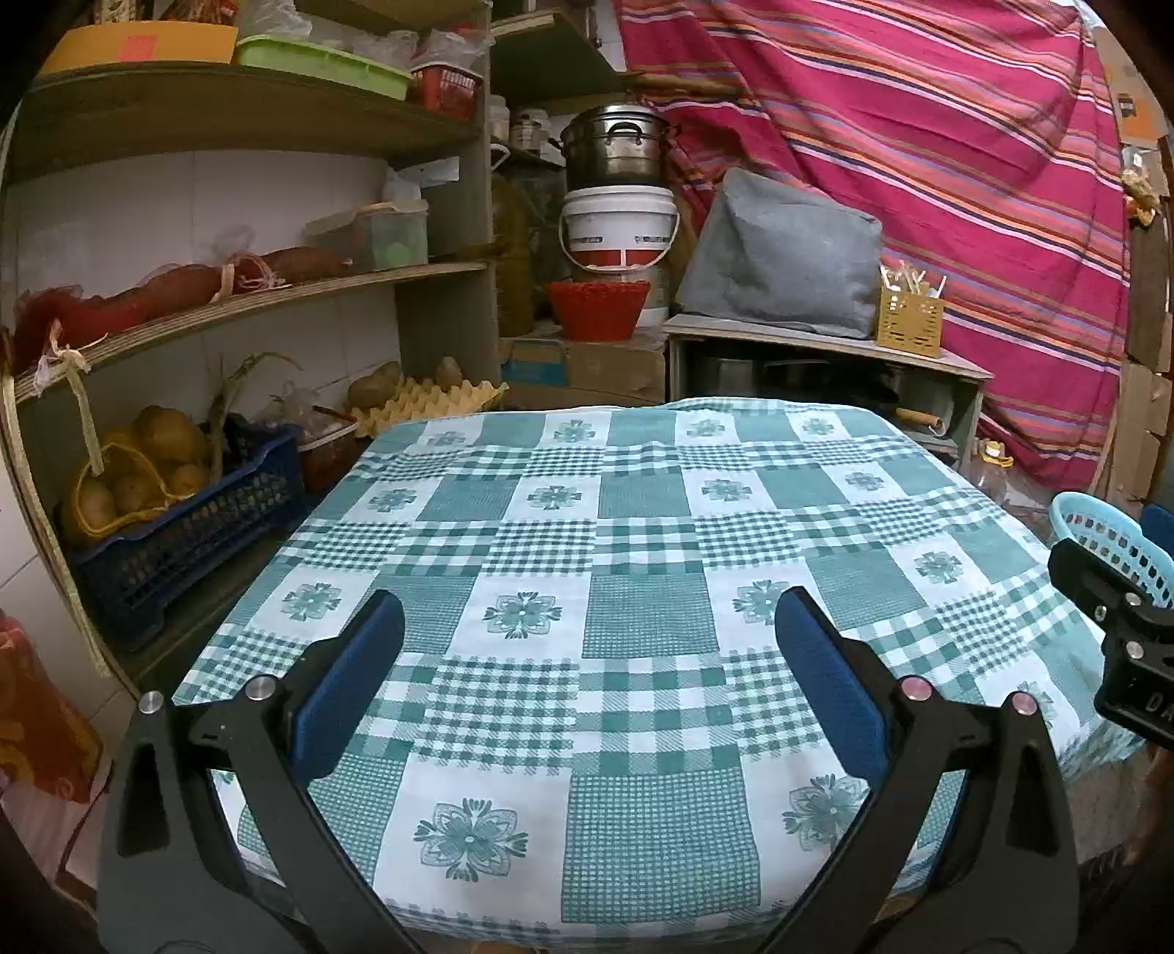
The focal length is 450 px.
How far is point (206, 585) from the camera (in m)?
0.361
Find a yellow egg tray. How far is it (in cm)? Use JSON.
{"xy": [417, 398], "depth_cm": 85.0}
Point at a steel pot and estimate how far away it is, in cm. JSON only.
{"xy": [613, 144], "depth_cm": 89.2}
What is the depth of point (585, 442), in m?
0.518
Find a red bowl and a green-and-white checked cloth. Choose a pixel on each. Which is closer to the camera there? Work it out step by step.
Red bowl: at (588, 310), depth ≈ 90.1 cm
Green-and-white checked cloth: at (588, 746), depth ≈ 18.6 cm
Depths: 18.6 < 90.1
Answer: green-and-white checked cloth
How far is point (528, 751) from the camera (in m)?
0.183
